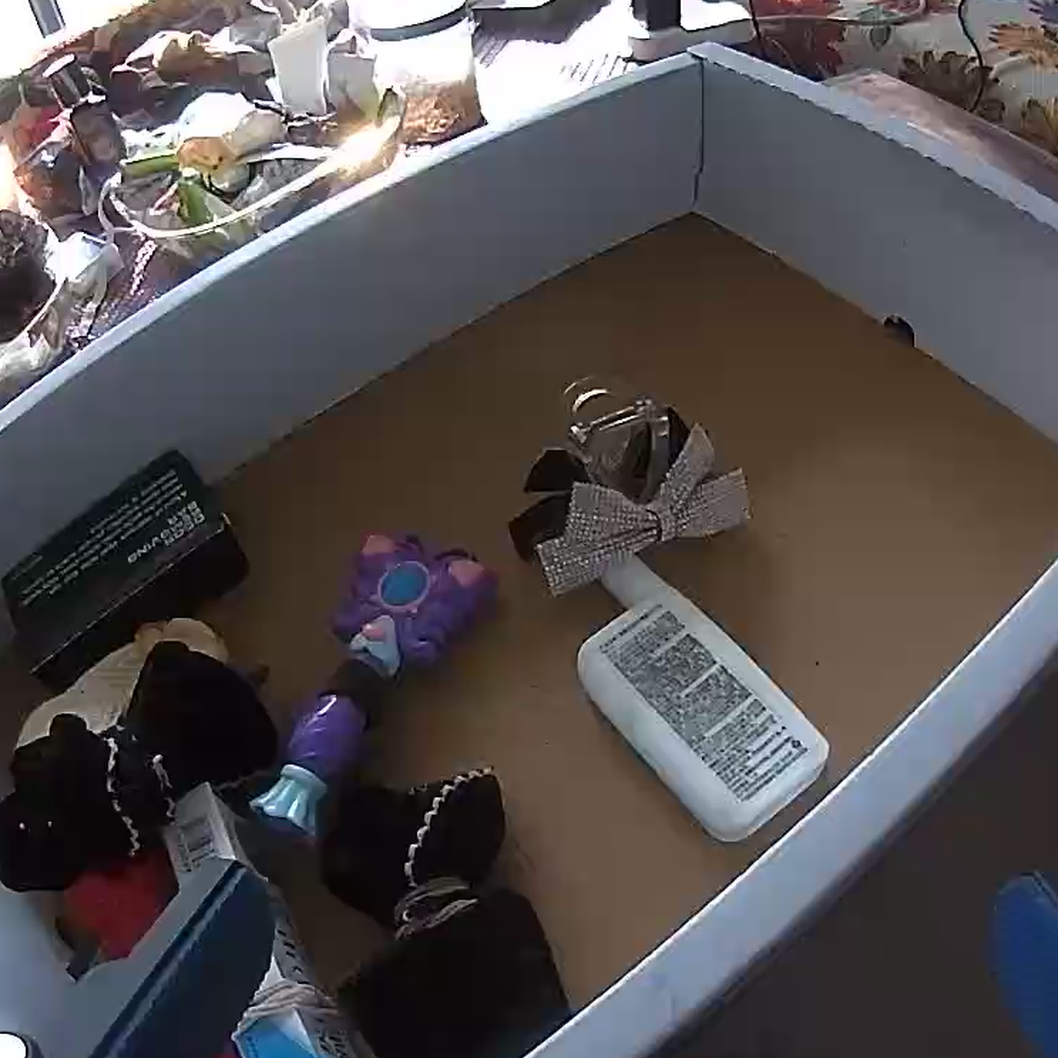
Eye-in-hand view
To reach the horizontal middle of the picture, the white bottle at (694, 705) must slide left.
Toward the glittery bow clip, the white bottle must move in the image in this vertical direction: up.
